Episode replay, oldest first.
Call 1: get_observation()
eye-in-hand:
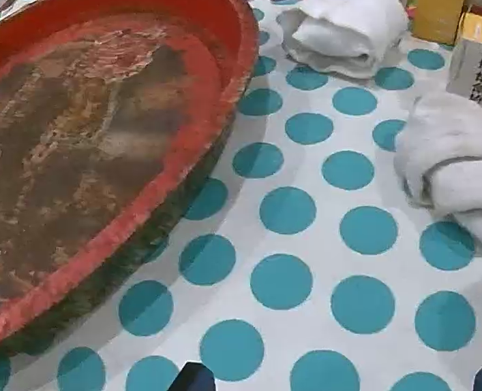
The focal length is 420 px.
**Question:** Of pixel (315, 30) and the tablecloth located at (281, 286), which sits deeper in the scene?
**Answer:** pixel (315, 30)

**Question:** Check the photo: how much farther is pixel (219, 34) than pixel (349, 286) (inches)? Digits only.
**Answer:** 4.4

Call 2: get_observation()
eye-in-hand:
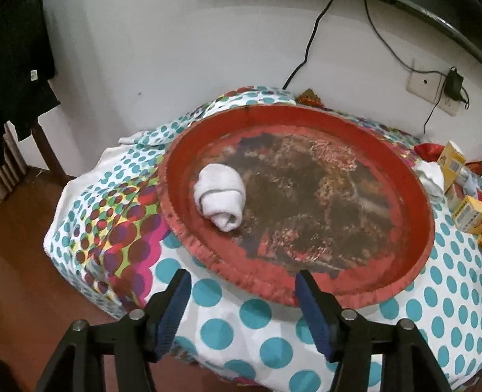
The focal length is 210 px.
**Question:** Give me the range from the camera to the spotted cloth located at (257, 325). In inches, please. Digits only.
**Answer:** 5.3

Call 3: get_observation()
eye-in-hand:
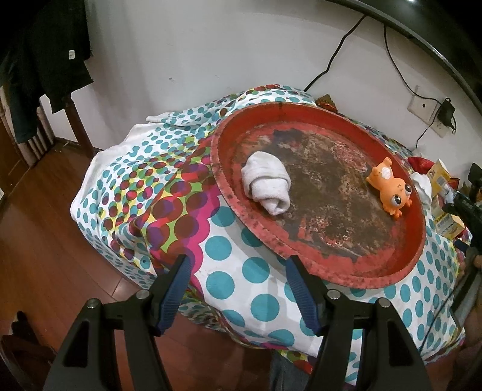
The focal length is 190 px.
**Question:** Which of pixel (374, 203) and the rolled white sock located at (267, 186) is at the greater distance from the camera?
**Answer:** pixel (374, 203)

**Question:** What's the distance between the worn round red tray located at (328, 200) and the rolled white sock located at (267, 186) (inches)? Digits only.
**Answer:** 3.7

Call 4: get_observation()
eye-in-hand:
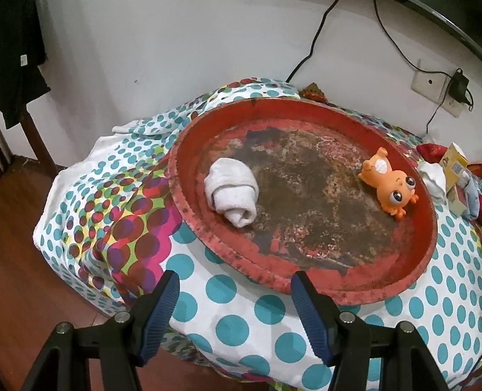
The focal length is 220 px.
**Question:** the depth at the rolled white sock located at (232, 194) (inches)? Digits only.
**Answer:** 7.4

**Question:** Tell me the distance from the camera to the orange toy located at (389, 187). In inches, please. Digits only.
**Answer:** 8.3

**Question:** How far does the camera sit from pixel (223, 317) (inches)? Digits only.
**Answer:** 5.7

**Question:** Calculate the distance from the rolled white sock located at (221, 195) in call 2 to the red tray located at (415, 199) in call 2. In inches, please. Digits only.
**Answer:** 9.5

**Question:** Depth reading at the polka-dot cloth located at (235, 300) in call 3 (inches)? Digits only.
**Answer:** 5.5

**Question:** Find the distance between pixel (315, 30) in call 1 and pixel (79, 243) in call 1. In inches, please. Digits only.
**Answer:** 6.5

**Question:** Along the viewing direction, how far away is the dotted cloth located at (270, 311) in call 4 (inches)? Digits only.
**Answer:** 5.8

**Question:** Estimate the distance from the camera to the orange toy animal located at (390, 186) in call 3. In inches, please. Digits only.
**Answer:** 7.6

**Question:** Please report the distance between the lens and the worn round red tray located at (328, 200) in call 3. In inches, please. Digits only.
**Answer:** 8.3

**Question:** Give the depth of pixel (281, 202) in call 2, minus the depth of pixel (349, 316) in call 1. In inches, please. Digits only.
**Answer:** 3.0

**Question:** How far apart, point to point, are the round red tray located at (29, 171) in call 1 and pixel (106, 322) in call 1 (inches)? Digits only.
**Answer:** 4.7

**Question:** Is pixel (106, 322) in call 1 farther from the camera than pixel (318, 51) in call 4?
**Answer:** no

